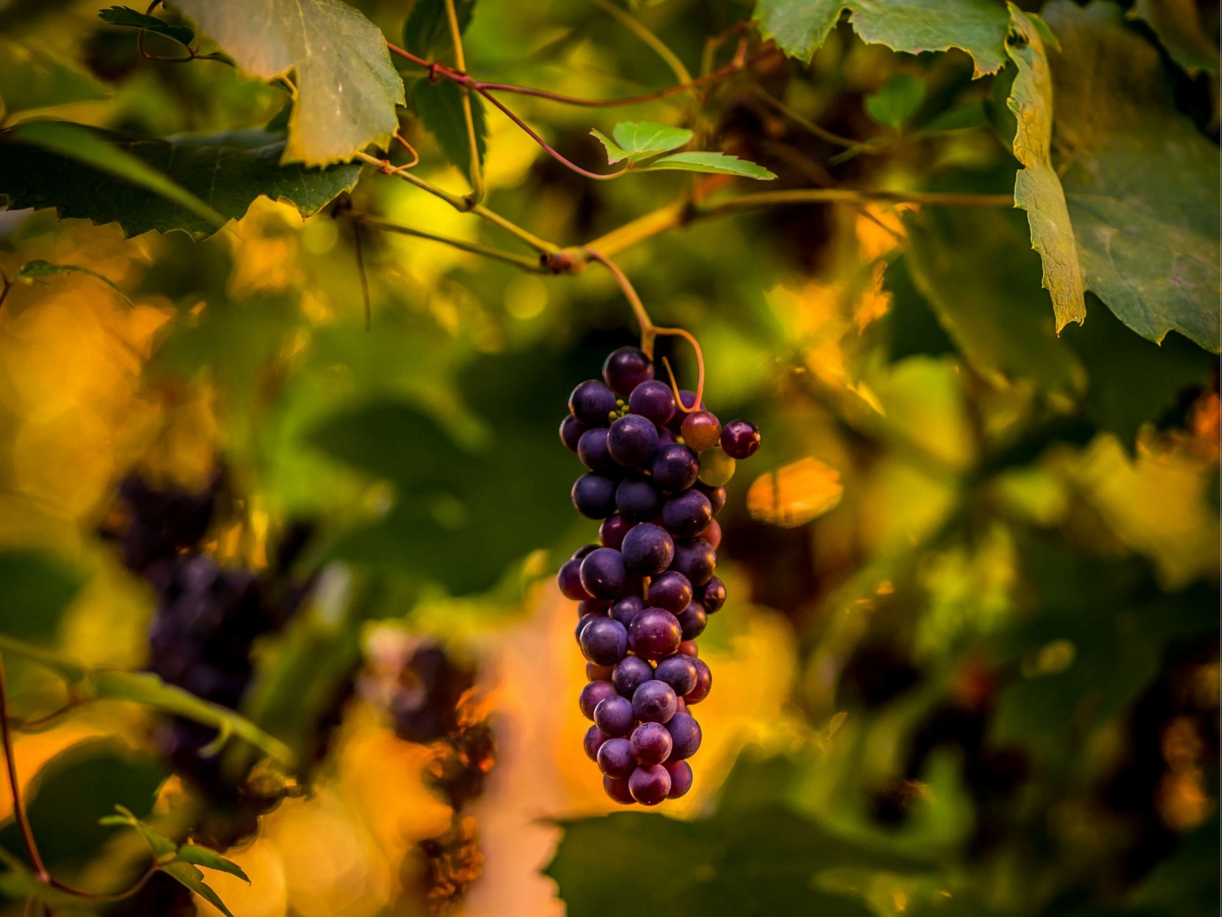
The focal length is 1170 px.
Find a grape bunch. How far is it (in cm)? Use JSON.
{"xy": [645, 567], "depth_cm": 33.9}
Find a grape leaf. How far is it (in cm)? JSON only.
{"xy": [710, 165], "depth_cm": 33.5}
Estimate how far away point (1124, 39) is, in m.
0.429
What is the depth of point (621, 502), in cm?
35.2
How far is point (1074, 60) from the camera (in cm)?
41.8
